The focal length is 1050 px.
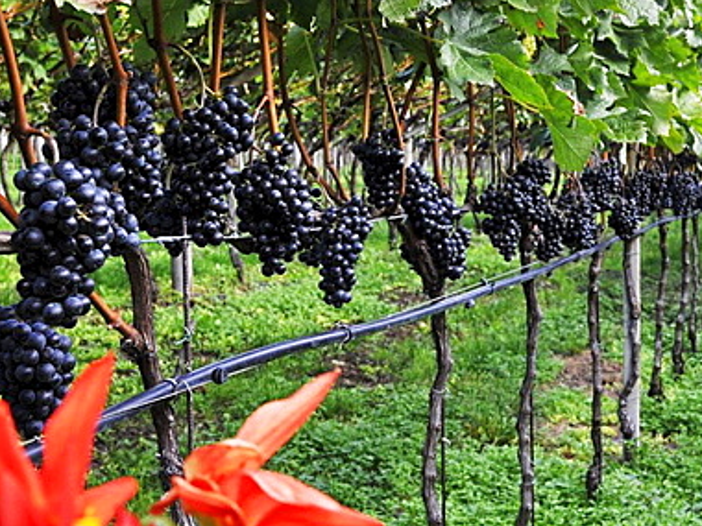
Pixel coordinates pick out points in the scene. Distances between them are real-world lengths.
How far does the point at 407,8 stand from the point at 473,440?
204 inches

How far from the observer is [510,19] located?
240 centimetres

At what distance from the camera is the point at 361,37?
2.59 m

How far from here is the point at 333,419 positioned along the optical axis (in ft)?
23.2

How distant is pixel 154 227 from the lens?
195 cm

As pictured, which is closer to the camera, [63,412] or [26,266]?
[63,412]

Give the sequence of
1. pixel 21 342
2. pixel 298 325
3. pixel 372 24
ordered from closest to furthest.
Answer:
pixel 21 342 < pixel 372 24 < pixel 298 325

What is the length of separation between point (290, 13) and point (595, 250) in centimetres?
314

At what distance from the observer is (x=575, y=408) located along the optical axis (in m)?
7.36

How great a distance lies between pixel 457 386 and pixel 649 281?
24.0 feet

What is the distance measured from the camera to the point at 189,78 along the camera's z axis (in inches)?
143

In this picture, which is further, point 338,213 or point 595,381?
point 595,381

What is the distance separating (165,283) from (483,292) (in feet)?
31.8

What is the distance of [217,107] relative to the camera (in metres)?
1.85

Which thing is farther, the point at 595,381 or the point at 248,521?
the point at 595,381

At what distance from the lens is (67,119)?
1.61 meters

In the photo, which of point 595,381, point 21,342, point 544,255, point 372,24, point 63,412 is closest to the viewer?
point 63,412

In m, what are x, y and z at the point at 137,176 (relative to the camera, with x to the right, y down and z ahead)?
(-0.33, -0.13, 1.61)

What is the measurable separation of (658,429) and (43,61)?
4.53m

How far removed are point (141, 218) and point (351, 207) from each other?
36.4 inches

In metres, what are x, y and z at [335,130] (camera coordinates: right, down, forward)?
(-0.08, -0.65, 5.17)

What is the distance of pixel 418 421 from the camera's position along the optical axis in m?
6.89

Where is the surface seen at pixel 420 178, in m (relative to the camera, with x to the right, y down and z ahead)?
(0.20, -0.24, 3.01)
